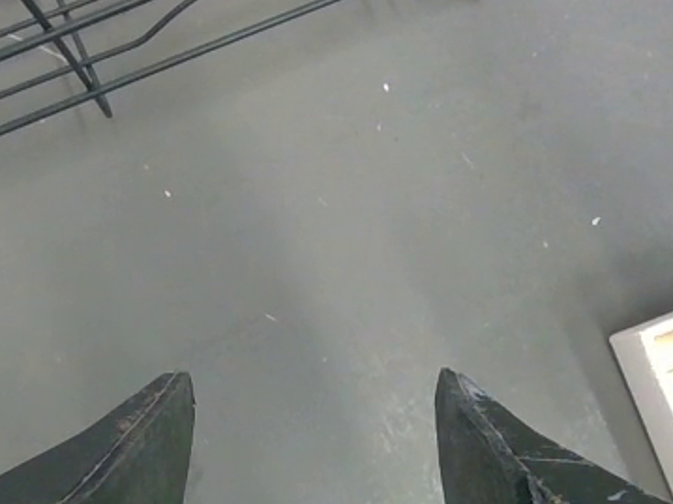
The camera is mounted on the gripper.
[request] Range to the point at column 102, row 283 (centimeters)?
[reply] Roughly 30.1 cm.
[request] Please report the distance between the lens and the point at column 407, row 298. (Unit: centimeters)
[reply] Roughly 30.7 cm.
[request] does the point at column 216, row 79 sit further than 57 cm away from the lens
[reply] No.
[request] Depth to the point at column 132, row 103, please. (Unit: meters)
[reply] Roughly 0.317 m.
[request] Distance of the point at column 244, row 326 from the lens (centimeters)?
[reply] Roughly 30.1 cm.
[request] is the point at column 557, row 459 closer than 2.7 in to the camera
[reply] No.
